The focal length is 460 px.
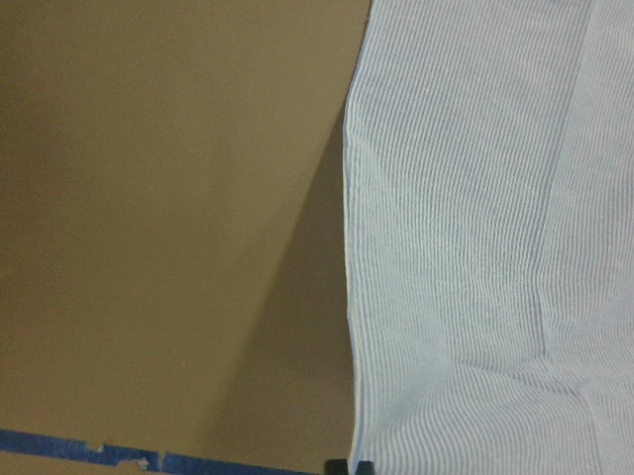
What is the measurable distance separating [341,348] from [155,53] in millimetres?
179

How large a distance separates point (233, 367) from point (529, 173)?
0.652ft

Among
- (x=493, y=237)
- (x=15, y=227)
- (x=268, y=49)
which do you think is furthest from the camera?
(x=493, y=237)

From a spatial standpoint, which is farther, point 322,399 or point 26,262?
point 322,399

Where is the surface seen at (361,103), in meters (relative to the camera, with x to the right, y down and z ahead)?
(0.024, -0.074, 0.250)

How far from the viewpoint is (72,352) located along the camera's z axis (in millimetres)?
223

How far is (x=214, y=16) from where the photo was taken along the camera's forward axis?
0.23 meters

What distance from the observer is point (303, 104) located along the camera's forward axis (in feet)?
0.80

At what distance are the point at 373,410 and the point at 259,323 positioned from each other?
0.08 metres

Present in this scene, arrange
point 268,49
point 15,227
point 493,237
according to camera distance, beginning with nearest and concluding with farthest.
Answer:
point 15,227, point 268,49, point 493,237

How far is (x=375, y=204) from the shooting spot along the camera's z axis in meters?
0.25

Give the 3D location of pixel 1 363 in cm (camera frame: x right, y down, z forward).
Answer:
(-14.9, 5.8, 21.6)

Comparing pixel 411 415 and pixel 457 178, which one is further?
pixel 457 178

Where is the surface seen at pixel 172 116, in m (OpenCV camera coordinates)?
(-0.072, -0.062, 0.230)

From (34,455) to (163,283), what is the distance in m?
0.10

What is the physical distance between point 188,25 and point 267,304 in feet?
0.48

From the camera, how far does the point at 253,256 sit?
0.784 ft

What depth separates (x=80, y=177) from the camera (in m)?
0.22

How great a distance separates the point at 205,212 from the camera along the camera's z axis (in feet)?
0.77

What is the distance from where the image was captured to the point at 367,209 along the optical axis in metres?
0.25

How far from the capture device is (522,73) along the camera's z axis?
26.7 centimetres

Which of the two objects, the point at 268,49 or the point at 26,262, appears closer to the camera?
the point at 26,262

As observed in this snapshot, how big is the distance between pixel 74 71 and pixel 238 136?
8.3 cm
